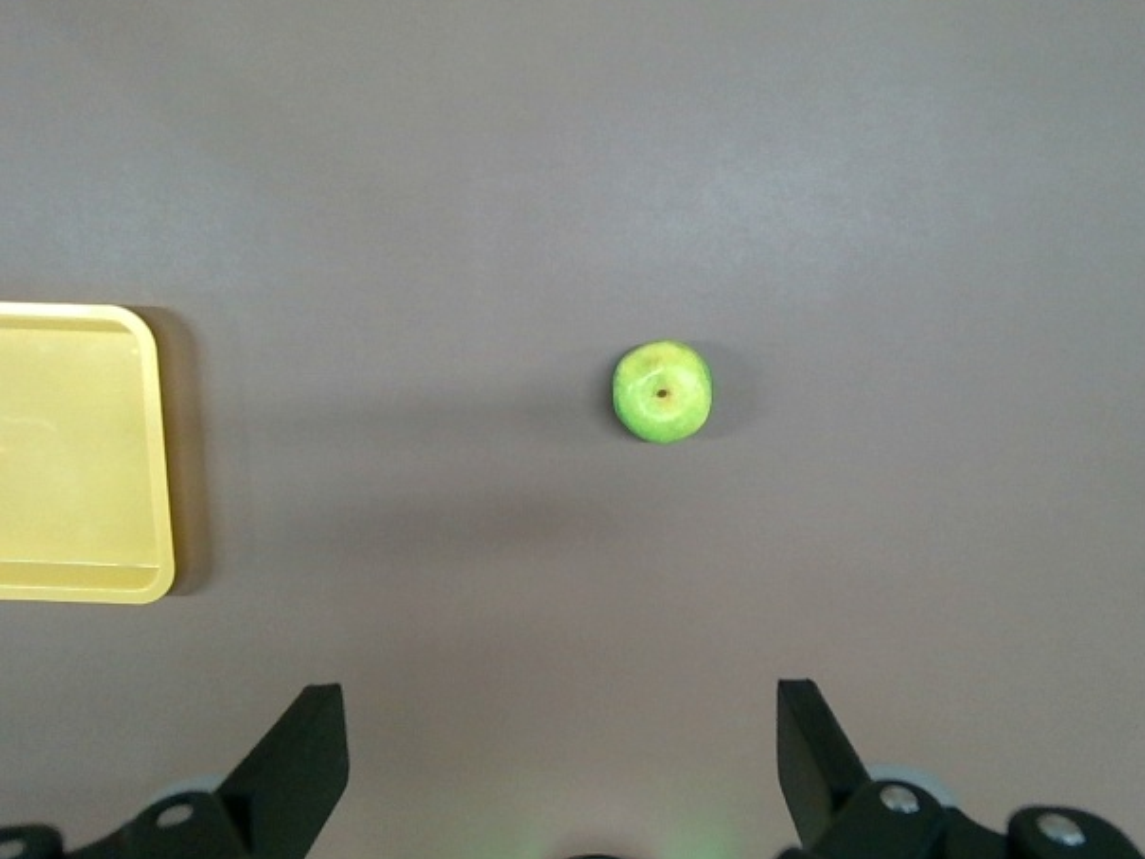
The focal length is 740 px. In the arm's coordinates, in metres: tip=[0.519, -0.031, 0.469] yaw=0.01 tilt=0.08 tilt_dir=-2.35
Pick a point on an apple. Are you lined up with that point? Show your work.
Apple: pixel (663, 394)
Spot straight below the gripper: (622, 412)
Offset right in the picture ≈ 0.032 m
Offset up in the picture ≈ 0.015 m
Picture right, in the arm's axes = (cos(yaw), sin(yaw)) = (cos(0.01), sin(0.01)) = (1.000, 0.010)
Picture up, in the arm's axes = (-sin(yaw), cos(yaw)) = (-0.010, 1.000)
Move = offset right * picture right + offset up * picture up = 0.032 * (1.000, 0.010) + 0.015 * (-0.010, 1.000) = (0.032, 0.015) m
Goal = tip + move = (0.519, -0.031) + (0.032, 0.015) = (0.551, -0.016) m
Distance to move = sqrt(0.032^2 + 0.015^2) = 0.035 m
Lined up (within 0.02 m)? 0.035 >= 0.02, so no
